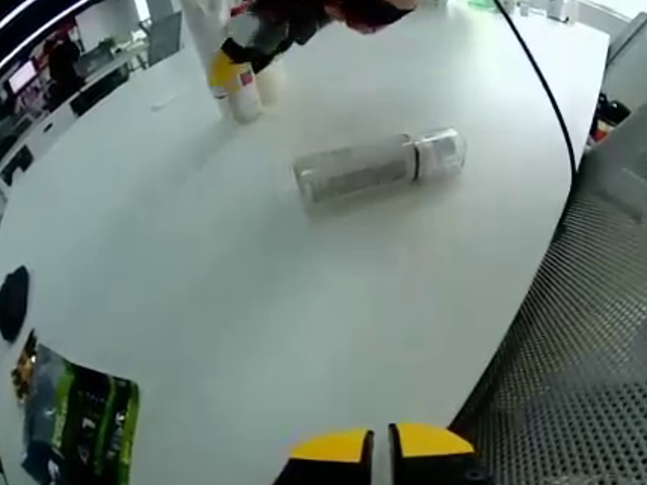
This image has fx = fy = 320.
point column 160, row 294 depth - 20.4 cm.
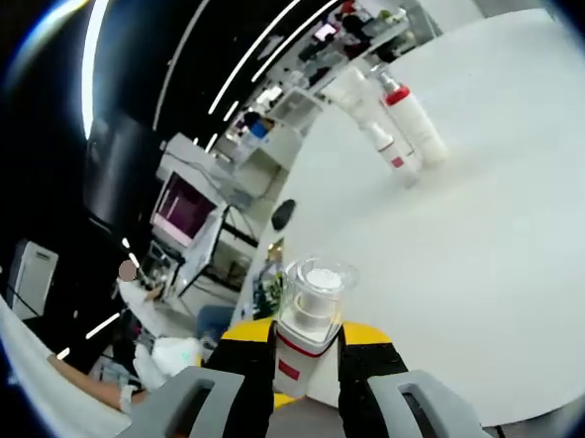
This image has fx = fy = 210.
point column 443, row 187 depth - 23.2 cm.
